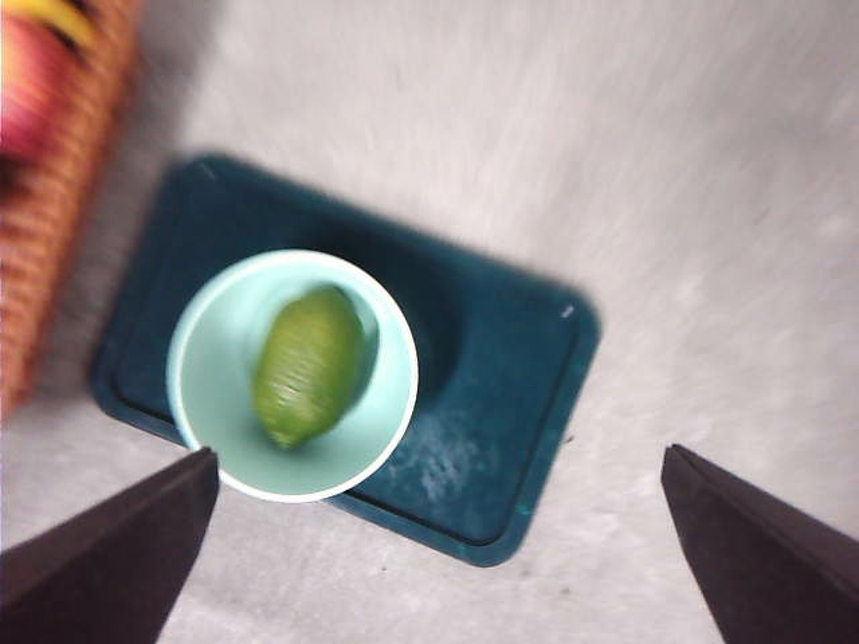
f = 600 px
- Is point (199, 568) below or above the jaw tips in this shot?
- below
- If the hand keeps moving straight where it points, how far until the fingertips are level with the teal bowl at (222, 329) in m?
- 0.177m
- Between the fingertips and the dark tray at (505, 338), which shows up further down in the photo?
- the fingertips
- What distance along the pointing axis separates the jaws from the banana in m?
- 0.245m
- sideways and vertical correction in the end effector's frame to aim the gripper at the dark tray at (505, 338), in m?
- 0.037m right, then 0.063m down
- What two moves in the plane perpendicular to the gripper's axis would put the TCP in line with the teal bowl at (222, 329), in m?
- 0.109m left, then 0.042m down
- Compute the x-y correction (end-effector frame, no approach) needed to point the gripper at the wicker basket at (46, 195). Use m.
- 0.191m left, then 0.022m up
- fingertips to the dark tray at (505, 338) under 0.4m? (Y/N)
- Y
